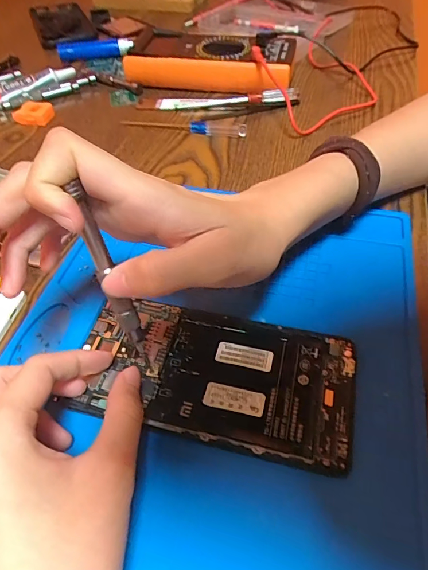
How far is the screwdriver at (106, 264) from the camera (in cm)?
18.0
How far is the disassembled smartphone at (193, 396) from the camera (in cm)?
21.0
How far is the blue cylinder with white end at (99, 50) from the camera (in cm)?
49.3
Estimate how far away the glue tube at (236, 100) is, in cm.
40.9
